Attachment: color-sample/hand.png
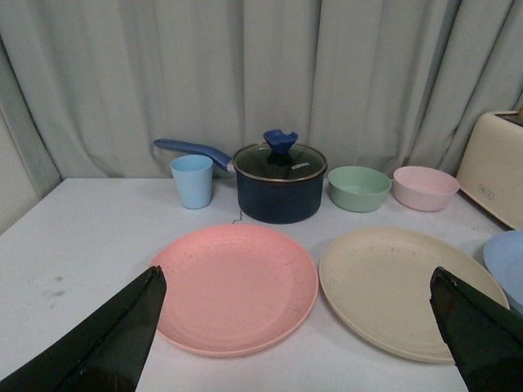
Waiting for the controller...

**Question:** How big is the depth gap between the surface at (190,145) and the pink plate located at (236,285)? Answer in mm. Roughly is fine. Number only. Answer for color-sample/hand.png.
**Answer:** 191

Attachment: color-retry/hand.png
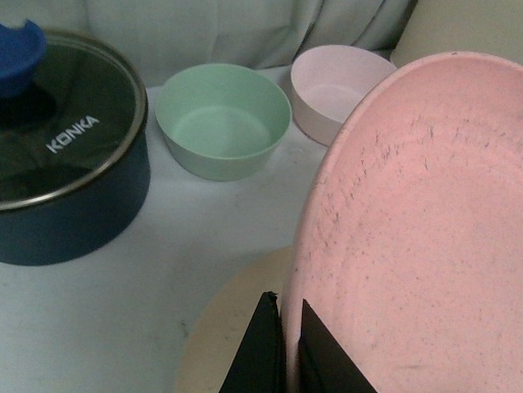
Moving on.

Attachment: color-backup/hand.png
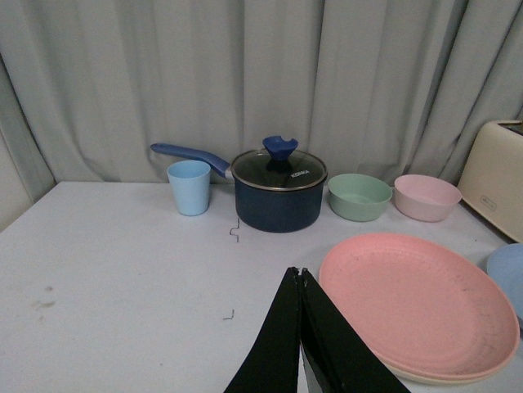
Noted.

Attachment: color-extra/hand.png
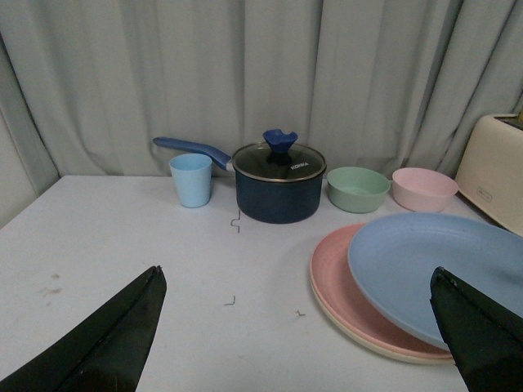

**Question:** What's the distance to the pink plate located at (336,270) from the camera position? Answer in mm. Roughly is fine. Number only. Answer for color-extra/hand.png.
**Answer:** 451

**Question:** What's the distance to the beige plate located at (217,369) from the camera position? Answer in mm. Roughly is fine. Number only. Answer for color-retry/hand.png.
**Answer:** 239

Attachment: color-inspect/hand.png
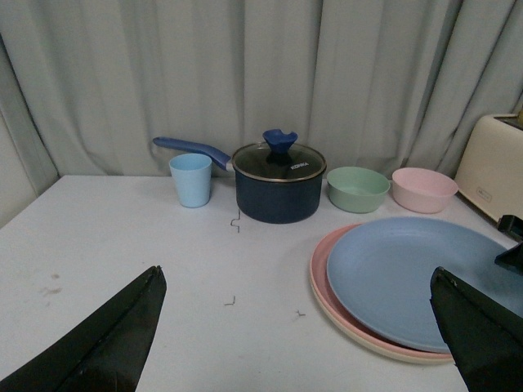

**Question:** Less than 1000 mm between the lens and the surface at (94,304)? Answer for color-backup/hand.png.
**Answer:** Yes

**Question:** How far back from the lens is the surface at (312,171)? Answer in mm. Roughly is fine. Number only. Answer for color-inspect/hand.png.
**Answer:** 547

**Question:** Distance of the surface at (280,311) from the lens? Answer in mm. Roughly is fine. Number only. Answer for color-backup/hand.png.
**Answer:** 78

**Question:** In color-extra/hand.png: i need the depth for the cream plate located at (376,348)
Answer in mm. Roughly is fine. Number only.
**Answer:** 345

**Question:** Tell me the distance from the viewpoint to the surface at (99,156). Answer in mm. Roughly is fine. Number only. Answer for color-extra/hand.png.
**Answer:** 684

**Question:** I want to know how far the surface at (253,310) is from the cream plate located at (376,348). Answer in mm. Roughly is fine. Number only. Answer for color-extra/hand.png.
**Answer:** 148

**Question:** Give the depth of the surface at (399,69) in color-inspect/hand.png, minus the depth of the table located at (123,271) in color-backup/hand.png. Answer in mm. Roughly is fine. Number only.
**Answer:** 106

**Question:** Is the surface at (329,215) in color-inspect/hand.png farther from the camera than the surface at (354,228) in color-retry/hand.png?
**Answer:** Yes

